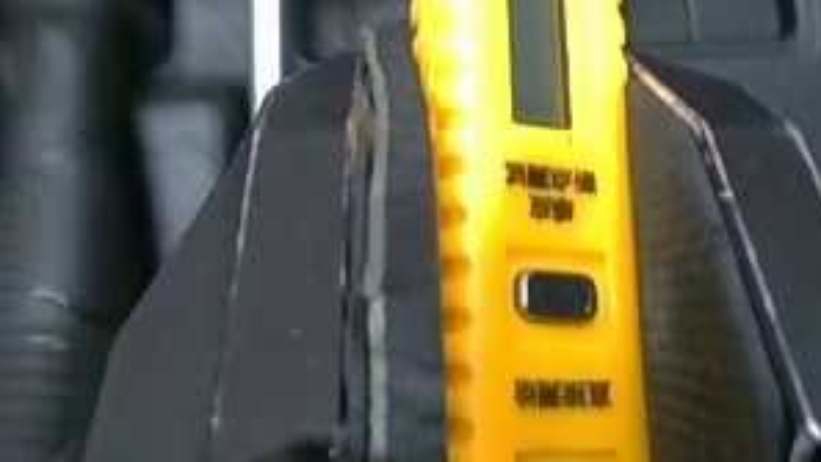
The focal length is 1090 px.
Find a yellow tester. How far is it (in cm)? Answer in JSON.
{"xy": [529, 87], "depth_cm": 8.3}
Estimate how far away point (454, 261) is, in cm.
7.7
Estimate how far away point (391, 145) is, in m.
0.073
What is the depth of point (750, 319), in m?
0.061
